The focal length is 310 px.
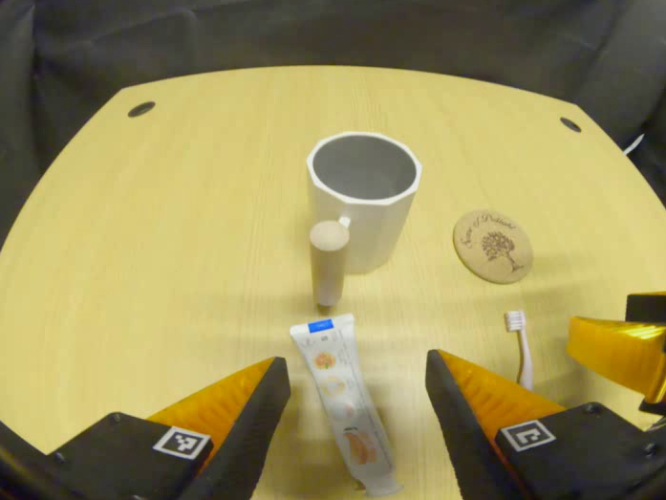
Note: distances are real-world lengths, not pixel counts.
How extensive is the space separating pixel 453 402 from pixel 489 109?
0.59m

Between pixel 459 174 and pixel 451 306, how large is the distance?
0.20 meters

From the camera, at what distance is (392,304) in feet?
0.82

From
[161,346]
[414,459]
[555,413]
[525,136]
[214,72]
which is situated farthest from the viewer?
[214,72]

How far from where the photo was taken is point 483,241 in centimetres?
28.4

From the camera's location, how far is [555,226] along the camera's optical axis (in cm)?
30.2

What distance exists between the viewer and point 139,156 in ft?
1.29

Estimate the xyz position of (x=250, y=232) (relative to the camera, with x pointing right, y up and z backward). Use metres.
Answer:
(-0.082, 0.019, -0.297)

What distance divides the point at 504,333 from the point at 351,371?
0.14 metres

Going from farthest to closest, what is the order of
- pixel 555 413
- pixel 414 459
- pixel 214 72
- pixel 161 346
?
pixel 214 72 → pixel 161 346 → pixel 414 459 → pixel 555 413

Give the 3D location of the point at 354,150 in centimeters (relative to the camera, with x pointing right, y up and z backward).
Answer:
(1.7, 9.2, -23.6)

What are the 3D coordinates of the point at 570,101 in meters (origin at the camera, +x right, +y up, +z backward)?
(0.662, 0.463, -0.562)

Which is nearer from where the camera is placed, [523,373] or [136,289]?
[523,373]

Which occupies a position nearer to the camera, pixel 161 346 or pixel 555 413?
pixel 555 413

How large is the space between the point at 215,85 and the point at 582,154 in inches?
29.97

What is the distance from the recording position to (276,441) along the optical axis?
0.18 meters

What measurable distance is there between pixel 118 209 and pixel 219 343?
255 mm

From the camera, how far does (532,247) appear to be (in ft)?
0.93

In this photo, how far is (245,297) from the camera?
0.26 metres

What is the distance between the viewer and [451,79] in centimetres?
55.9

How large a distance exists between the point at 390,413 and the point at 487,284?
159 millimetres

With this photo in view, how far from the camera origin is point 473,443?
0.232 ft
